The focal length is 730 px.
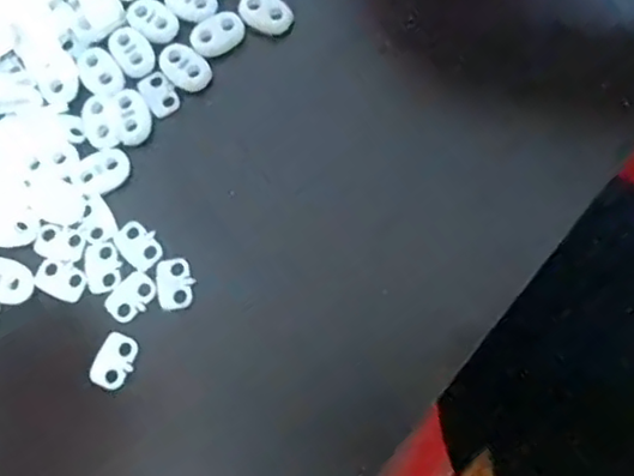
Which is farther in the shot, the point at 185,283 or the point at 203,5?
the point at 203,5

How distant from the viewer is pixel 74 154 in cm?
27.8

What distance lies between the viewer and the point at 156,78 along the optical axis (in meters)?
0.29

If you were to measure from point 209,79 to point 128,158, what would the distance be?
0.149 ft

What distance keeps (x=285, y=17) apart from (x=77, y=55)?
8.5cm

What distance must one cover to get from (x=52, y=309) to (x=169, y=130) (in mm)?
82

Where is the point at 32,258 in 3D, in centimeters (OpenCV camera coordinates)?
(-10.5, 0.8, 26.9)

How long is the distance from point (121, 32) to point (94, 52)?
0.01 meters

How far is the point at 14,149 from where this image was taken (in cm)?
27.5

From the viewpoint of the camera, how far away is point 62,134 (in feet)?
0.92

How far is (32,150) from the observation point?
0.28 meters

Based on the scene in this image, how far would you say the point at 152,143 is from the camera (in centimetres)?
28.4

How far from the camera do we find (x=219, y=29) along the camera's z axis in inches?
11.45

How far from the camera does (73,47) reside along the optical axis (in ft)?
0.94

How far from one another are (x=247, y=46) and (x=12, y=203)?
11.1 centimetres

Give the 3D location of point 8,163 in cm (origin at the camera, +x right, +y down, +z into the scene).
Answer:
(-11.7, -2.8, 27.4)

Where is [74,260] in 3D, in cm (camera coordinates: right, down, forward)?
(-9.0, 0.8, 27.0)

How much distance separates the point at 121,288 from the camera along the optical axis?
0.27 meters
